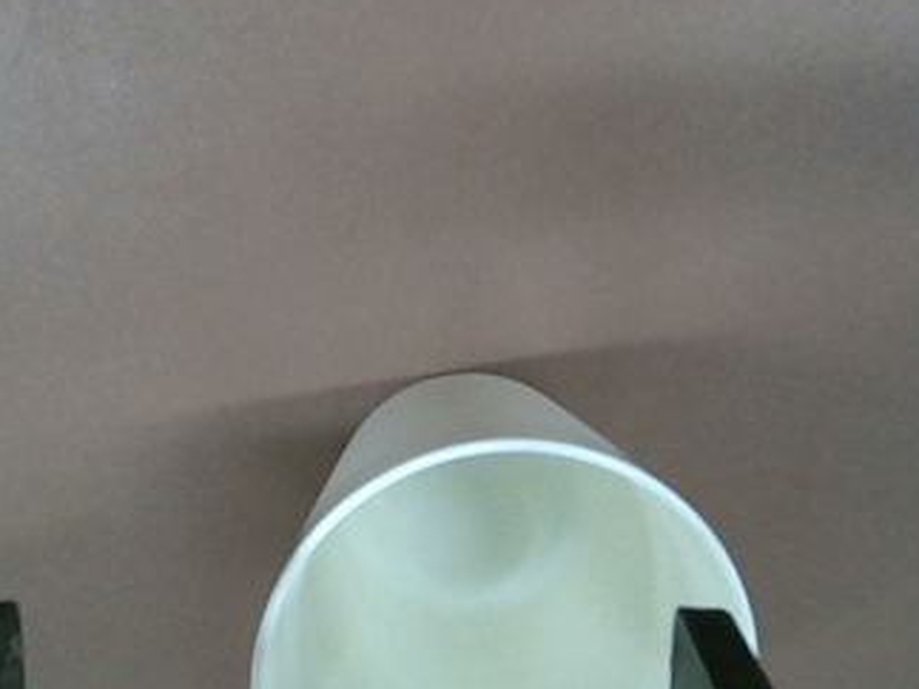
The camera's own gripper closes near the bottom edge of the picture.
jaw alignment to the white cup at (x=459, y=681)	Right: 1.9 centimetres, down: 2.7 centimetres
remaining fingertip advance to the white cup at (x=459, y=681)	5.1 centimetres
